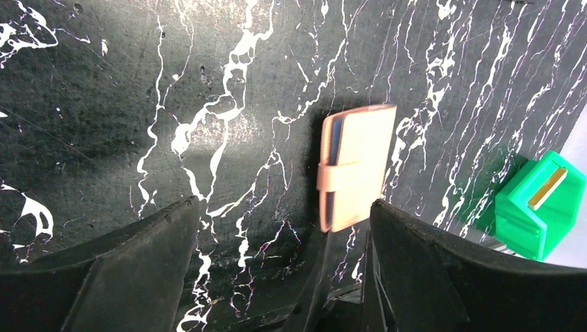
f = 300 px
The photo places the card holder at a depth of 24 centimeters.
From one end to the other, the card holder is roughly 11 centimeters.
